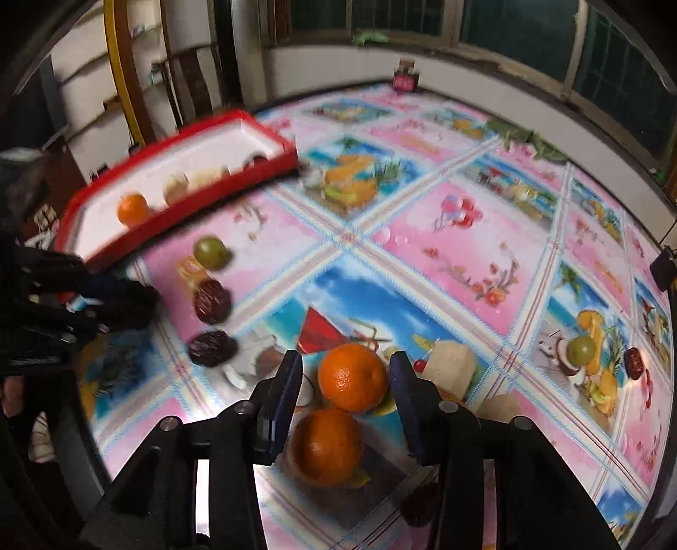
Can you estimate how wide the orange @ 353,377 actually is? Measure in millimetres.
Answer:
It measures about 32 mm.
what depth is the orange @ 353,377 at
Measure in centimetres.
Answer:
About 10.1 cm.
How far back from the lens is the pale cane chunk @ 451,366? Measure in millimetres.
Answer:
The camera is 121 mm from the pale cane chunk @ 451,366.
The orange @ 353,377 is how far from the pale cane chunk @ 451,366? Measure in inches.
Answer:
It comes to 2.1 in.
